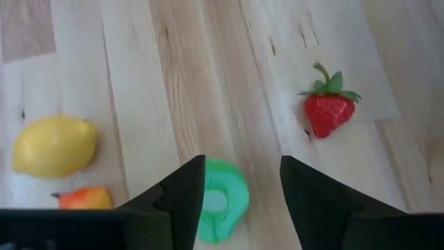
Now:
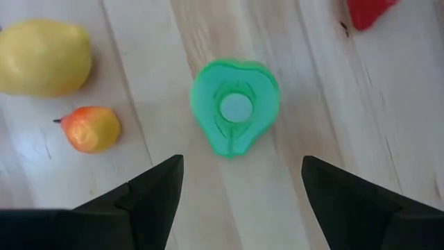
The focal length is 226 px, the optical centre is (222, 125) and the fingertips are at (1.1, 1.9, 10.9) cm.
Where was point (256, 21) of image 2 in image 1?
[236, 125]
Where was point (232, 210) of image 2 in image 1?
out of view
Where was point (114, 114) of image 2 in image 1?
[107, 195]
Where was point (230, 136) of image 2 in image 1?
[213, 225]
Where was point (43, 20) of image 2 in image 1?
[62, 118]
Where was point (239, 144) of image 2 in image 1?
[222, 230]
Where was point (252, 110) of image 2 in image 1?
[227, 204]
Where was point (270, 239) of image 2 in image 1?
out of view
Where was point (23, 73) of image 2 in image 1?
[36, 159]
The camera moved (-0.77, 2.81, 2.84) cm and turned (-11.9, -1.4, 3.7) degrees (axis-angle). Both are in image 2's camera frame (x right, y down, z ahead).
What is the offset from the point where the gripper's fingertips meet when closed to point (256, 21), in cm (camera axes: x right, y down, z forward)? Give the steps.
Match in image 1: (236, 125)
Lens distortion: small
Without the rotation = (236, 125) rotated by (11.9, 1.4, -3.7) degrees = (240, 76)
Disparity in y = 76 - 21 = 55 px
Pixels from centre = 76 - 125 = -49 px
Depth = (focal length * move down - pixels from centre * move ahead) / disparity = (226 * 2.81 - (-49) * 2.84) / 55 = (635.06 - (-139.16)) / 55 = 774.22 / 55 = 14.1 cm
Right of the camera = (x - centre x) * depth / focal length = (256 - 222) * 14.1 / 226 = 2.1 cm
Down from the camera = (y - centre y) * depth / focal length = (21 - 125) * 14.1 / 226 = -6.5 cm
From the fingertips = (right, down, depth) - fingertips = (2.1, -6.5, 14.1) - (1.1, 1.9, 10.9) = (1.0, -8.4, 3.2) cm
Between the fingers? no
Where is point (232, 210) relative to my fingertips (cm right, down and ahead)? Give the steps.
Match in image 1: out of view, so can't triangulate
Depth ~ 15.2 cm
Right of the camera = (x - centre x) * depth / focal length = (232 - 222) * 15.2 / 226 = 0.7 cm
Down from the camera = (y - centre y) * depth / focal length = (210 - 125) * 15.2 / 226 = 5.7 cm
From the fingertips = (right, down, depth) - fingertips = (0.7, 5.7, 15.2) - (1.1, 1.9, 10.9) = (-0.4, 3.8, 4.3) cm
Between the fingers? no
